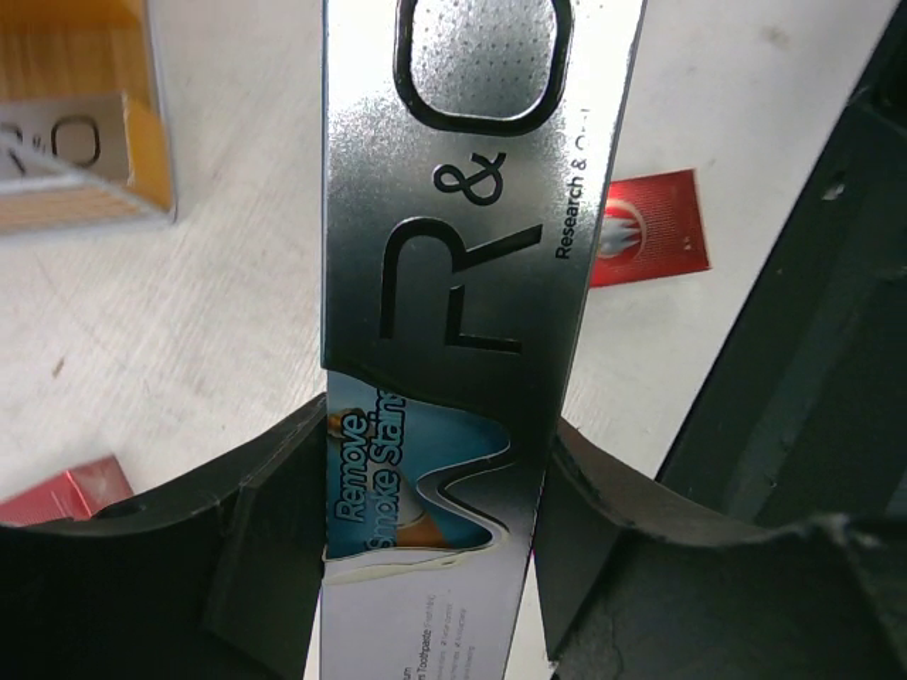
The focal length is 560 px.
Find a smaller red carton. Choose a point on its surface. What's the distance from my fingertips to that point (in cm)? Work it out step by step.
Where the fingertips would meet: pixel (431, 410), depth: about 14.9 cm
Smaller red carton: pixel (654, 240), depth: about 29.5 cm
Forward = object depth - fingertip depth = 29.5 - 14.9 = 14.6 cm
Right of the fingertips: about 11.3 cm
Down from the fingertips: about -7.3 cm
Straight-line distance = sqrt(forward^2 + right^2 + down^2) = sqrt(14.6^2 + 11.3^2 + (-7.3)^2) = 19.9 cm
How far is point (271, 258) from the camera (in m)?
0.328
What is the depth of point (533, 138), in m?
0.087
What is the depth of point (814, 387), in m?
0.337
